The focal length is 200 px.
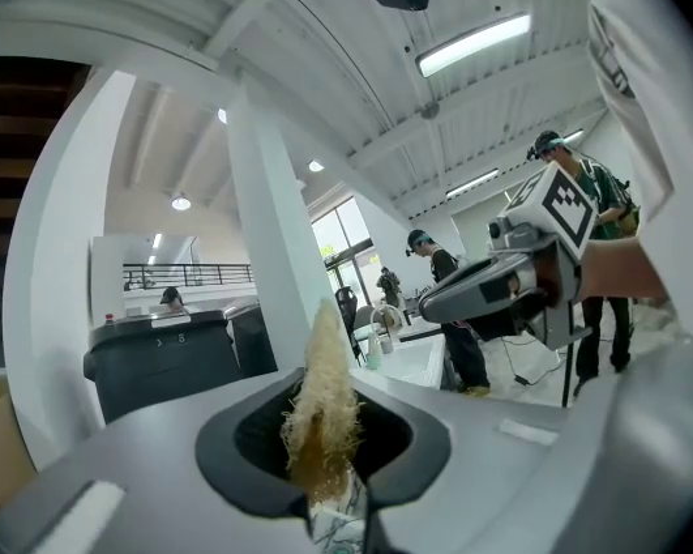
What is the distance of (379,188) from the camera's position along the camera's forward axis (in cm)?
311.9

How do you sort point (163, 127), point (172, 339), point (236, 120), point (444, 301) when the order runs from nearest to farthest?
point (444, 301)
point (172, 339)
point (236, 120)
point (163, 127)

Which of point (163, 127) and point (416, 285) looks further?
point (416, 285)

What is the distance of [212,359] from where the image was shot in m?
0.586

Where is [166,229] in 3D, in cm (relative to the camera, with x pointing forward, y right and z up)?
(361.5, -440.4, 119.4)

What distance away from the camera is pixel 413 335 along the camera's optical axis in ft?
5.654

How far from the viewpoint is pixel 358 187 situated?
8.425 feet

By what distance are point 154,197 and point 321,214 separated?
442.7 centimetres

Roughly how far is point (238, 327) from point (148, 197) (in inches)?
182.04

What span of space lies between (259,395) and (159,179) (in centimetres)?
486.0

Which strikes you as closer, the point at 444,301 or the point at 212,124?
the point at 444,301

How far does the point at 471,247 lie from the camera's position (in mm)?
4647

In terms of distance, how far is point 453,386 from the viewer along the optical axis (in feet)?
5.687

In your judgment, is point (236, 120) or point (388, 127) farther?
point (388, 127)

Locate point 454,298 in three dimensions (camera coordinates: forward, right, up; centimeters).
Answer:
(15.8, 9.1, -1.8)

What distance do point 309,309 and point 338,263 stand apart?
4946 mm

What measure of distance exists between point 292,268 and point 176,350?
49.0 centimetres

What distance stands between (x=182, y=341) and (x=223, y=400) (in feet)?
2.282

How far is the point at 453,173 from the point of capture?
331.0 centimetres

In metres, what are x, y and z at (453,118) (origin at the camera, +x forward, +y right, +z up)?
(2.039, 1.458, 2.042)

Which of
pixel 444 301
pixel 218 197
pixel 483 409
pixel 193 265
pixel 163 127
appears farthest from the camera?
pixel 193 265

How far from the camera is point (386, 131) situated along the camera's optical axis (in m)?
2.021

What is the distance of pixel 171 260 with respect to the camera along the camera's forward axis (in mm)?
4197
